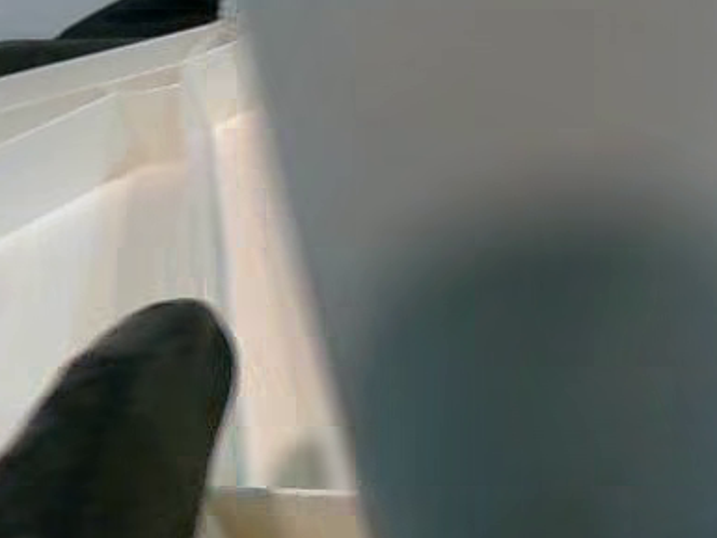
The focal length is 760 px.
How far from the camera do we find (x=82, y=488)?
0.210ft

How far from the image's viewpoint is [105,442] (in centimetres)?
6.9

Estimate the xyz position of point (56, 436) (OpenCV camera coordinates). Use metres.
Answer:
(-0.026, 0.014, 0.066)

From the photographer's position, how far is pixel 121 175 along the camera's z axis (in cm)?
30.2

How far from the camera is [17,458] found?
0.210ft

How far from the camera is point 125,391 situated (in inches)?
2.92

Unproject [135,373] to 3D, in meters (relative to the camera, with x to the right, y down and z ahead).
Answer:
(-0.022, 0.010, 0.076)

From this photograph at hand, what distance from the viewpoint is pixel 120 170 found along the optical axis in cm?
30.4

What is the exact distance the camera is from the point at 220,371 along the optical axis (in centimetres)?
8.7

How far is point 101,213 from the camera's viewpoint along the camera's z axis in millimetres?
277

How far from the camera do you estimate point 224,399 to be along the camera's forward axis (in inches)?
3.55
